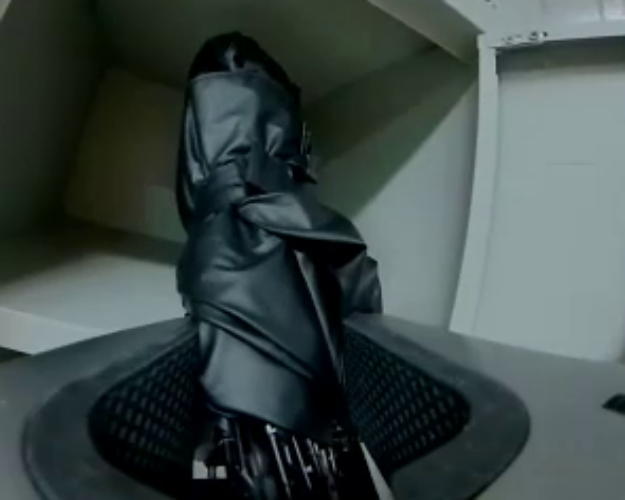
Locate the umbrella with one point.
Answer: (x=257, y=255)
